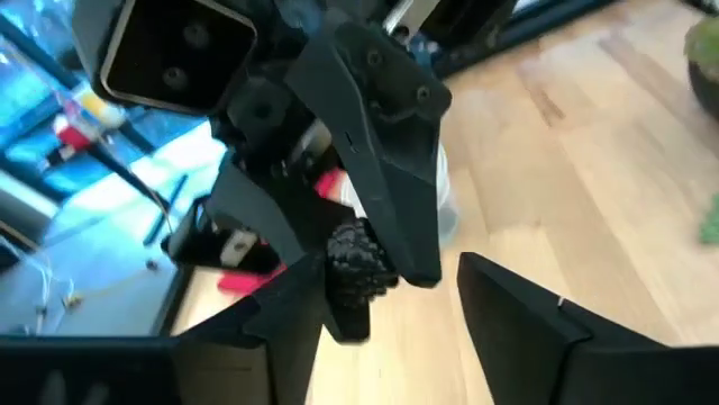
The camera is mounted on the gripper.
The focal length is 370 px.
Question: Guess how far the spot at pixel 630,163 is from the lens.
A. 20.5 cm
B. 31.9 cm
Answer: B

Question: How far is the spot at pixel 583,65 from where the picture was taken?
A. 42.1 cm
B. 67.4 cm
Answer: A

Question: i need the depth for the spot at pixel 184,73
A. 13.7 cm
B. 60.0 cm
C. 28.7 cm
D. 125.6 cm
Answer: A

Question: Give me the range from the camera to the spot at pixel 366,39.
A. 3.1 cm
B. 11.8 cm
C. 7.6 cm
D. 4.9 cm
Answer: B

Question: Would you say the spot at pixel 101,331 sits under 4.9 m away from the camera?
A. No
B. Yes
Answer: B

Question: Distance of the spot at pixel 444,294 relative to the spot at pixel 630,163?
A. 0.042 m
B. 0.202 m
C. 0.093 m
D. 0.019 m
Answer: B

